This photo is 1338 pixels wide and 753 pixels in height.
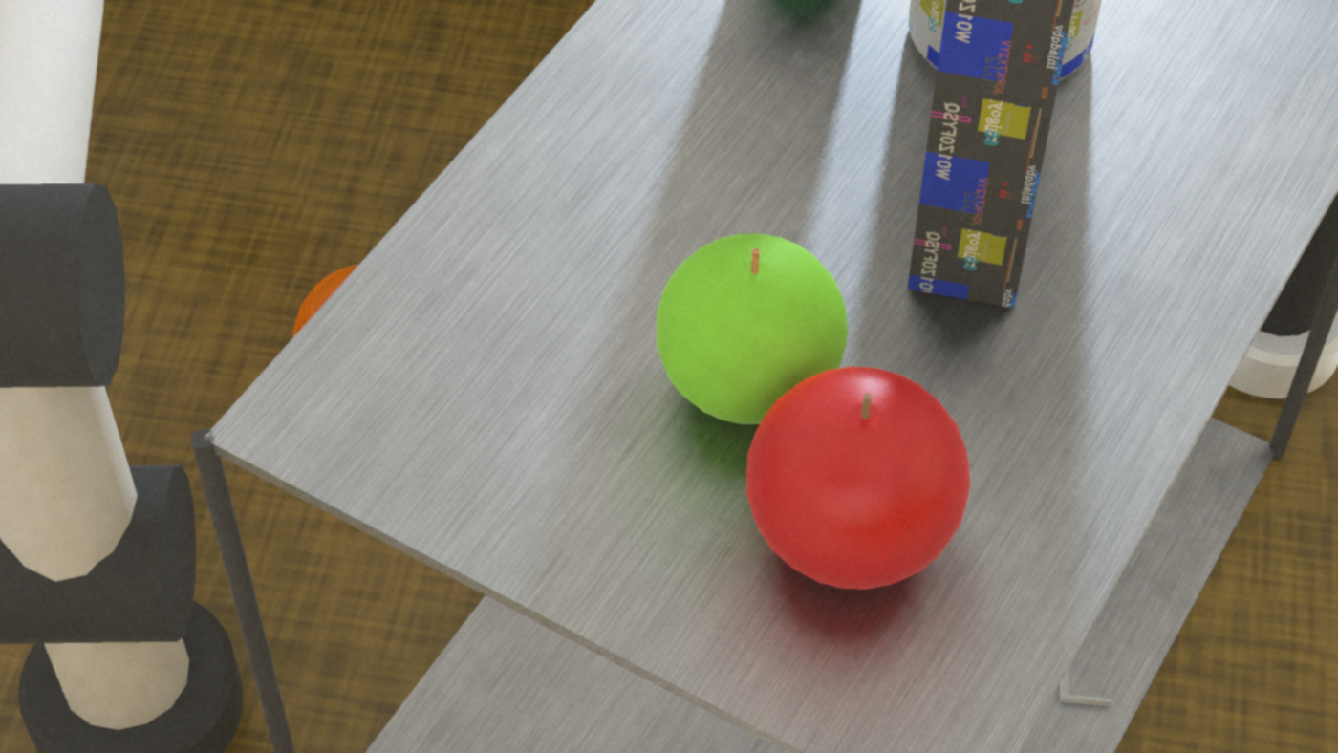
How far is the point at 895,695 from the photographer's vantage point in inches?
28.82

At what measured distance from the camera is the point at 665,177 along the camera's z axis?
2.853ft

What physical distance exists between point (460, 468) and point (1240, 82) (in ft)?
1.153

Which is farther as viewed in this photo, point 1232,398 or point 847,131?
point 1232,398

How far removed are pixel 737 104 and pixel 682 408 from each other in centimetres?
15.0

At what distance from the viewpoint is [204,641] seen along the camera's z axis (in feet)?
3.457

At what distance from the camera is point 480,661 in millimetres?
1081

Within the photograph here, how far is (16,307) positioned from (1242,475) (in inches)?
24.78

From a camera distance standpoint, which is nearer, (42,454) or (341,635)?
(42,454)

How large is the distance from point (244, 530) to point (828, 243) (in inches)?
16.17

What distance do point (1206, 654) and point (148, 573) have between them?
19.61 inches

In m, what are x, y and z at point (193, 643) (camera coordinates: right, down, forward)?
(-0.218, 0.123, 1.053)

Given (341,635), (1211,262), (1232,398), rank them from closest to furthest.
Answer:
(1211,262) → (341,635) → (1232,398)

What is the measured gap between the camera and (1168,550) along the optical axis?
3.681 feet

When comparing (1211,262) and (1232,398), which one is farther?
(1232,398)

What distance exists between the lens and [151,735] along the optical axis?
3.358ft

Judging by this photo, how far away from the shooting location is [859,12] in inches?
36.45

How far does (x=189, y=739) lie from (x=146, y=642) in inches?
2.42

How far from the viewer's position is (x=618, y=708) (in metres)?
1.066

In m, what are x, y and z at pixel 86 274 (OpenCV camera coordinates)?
(-0.205, -0.036, 0.807)

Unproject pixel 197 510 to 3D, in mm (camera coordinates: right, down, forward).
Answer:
(-235, 67, 1141)

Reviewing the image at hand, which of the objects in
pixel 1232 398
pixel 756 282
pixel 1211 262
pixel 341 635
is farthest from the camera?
pixel 1232 398

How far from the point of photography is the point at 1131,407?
2.636 ft
